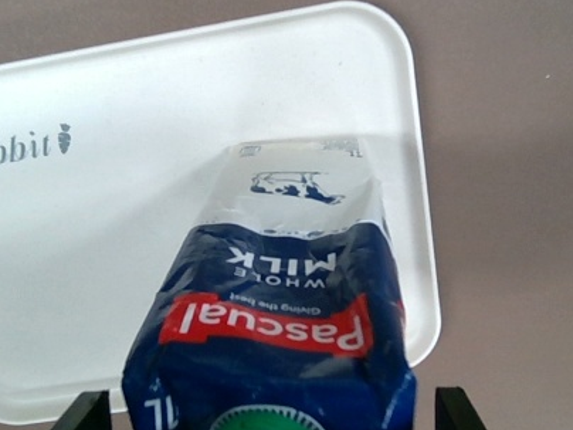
Point column 511, row 215 appears at a camera distance of 31.1 cm.
The estimated depth of point column 65, row 258 from the camera is 32.5 cm.
In this image, the depth of point column 278, row 256 is roughly 17.4 cm.
Seen from the camera, of point column 0, row 119 and point column 75, row 376 the further one is point column 75, row 376.
The photo places point column 375, row 423 at a depth of 11.9 cm.
From where the picture was taken, point column 136, row 216 is about 31.4 cm away.
